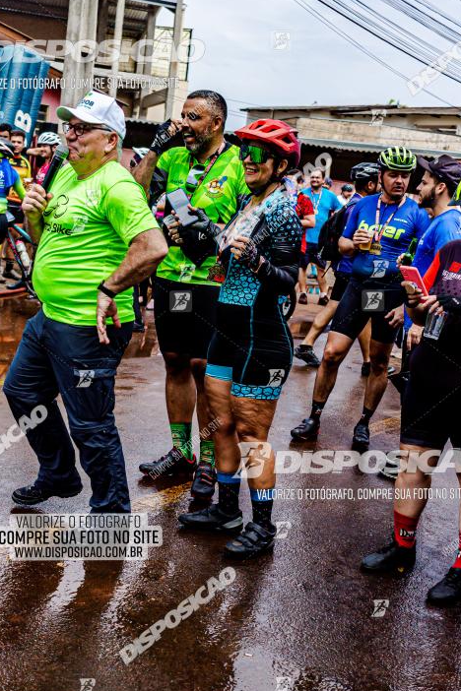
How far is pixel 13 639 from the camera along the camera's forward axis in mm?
3299

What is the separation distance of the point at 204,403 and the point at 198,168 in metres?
1.44

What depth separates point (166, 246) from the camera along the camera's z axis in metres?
3.91

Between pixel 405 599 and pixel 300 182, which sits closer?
pixel 405 599

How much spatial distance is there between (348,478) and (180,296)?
1.87m

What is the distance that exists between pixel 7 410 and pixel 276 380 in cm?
286

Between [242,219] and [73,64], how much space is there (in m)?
9.17

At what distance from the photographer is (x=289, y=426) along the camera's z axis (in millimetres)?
6859

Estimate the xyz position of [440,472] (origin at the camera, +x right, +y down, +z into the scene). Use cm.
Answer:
(157, 95, 614)

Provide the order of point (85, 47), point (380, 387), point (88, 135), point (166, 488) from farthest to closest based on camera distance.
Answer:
point (85, 47) → point (380, 387) → point (166, 488) → point (88, 135)

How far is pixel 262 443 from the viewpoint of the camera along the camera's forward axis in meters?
4.27

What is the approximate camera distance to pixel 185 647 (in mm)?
3405

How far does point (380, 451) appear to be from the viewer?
6485 mm

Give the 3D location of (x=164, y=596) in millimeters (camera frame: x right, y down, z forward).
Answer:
(-301, 1152, 3796)

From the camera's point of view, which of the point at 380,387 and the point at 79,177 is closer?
the point at 79,177

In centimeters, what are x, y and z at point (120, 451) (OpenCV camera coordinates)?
(-56, 54, 419)

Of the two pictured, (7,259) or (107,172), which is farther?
(7,259)

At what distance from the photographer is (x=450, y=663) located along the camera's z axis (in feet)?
11.5

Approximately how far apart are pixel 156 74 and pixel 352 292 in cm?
3056

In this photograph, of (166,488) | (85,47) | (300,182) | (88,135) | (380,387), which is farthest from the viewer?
(300,182)

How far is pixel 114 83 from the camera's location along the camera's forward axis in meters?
17.1

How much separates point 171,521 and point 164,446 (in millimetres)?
1312

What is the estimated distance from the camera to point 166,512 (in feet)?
15.7
